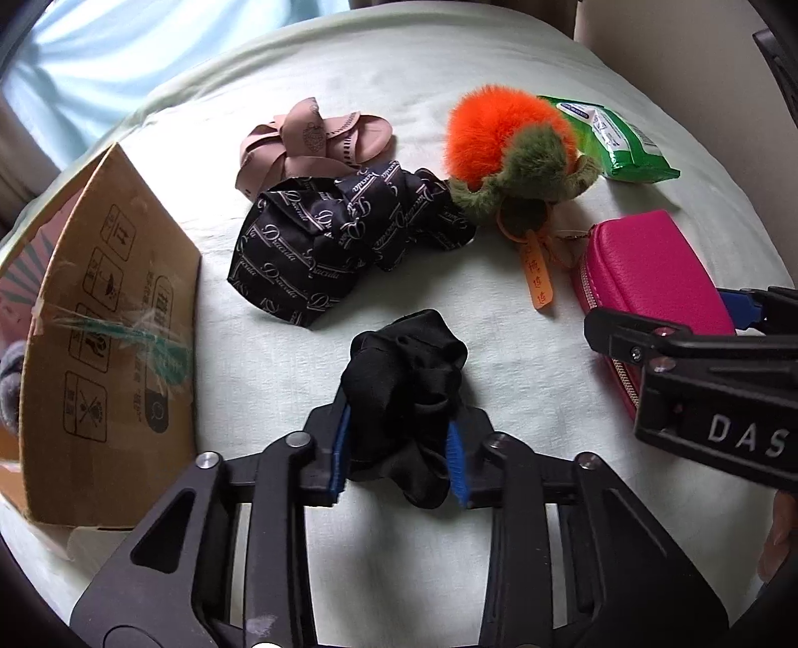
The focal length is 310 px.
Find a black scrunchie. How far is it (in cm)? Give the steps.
Position in the image: (404, 374)
Endpoints: (343, 396), (456, 413)
Apparent span = √((456 − 343)² + (413 − 396)²) = 114 px
Actual span ≈ 3.7 cm
Distance = focal length × actual span ÷ apparent span = 310 × 3.7 ÷ 114 = 10.1 cm
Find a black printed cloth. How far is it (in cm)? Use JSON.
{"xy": [329, 244], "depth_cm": 12.2}
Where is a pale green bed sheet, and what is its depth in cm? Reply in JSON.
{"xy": [498, 60], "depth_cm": 26.4}
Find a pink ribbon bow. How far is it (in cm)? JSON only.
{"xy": [309, 142], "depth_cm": 16.1}
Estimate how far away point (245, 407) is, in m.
0.12
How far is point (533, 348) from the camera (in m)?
0.12
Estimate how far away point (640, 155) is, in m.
0.13
